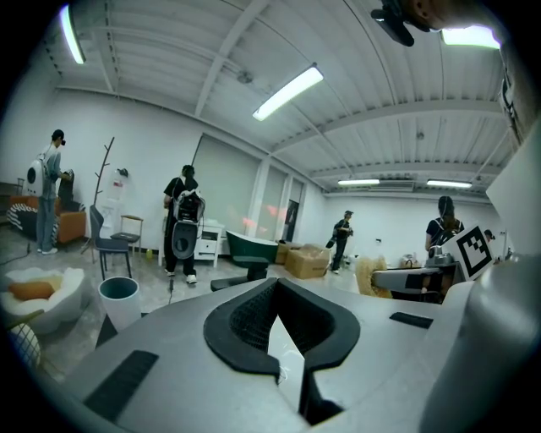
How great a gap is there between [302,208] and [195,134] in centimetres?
371.8

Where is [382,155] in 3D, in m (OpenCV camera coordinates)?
(2.429, -1.374, 2.235)

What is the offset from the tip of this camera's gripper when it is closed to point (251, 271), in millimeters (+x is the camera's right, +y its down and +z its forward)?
(-72, 98, 223)

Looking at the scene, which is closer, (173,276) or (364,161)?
(173,276)

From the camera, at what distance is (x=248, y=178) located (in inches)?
123.03

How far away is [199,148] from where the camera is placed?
2.300 meters

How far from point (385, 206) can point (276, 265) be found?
12.936ft

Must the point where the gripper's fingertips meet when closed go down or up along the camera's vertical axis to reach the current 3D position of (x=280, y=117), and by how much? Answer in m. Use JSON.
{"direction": "up", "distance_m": 1.880}

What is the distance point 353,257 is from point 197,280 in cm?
410.7

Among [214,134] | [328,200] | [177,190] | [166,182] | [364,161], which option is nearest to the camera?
[177,190]

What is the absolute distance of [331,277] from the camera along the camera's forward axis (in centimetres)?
266.6

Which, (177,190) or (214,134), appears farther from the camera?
(214,134)

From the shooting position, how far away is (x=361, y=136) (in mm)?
1957

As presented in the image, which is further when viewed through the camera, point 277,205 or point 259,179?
point 277,205

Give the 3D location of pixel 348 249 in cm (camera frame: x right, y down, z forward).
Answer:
(263.4, 121.7, 414.5)

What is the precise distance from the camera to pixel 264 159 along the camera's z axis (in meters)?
3.244

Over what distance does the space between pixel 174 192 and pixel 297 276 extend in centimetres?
248.2

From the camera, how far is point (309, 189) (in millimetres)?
4531

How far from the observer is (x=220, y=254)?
8.659 feet

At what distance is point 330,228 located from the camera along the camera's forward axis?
15.748ft

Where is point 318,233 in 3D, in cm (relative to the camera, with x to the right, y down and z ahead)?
(174.5, 72.4, 499.1)

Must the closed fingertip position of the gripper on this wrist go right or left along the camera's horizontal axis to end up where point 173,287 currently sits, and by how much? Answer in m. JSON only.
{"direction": "left", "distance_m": 1.220}

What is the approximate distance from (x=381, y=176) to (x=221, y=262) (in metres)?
4.761

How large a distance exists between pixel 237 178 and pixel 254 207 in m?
0.835

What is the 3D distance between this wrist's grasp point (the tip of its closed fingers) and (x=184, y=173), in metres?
1.937

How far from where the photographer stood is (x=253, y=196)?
10.481 ft

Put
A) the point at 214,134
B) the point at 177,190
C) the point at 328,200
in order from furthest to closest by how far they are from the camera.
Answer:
the point at 328,200
the point at 214,134
the point at 177,190
